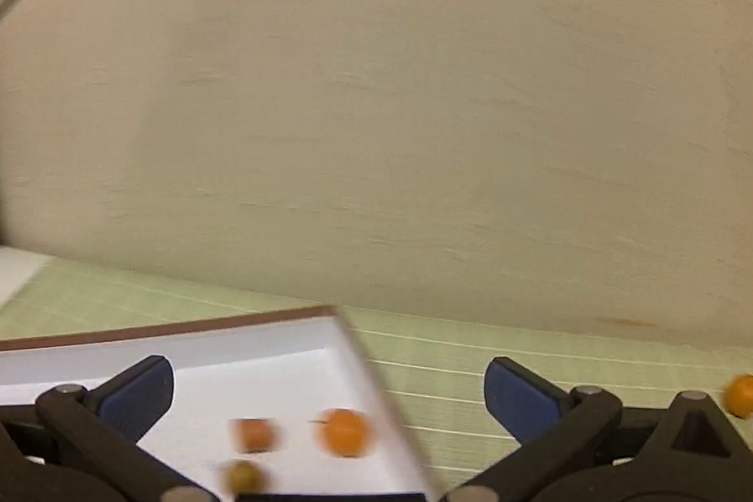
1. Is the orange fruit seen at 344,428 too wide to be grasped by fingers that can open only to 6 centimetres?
No
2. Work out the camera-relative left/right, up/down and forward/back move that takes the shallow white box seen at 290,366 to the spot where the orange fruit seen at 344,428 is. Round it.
Right: 4 centimetres / down: 2 centimetres / back: 9 centimetres
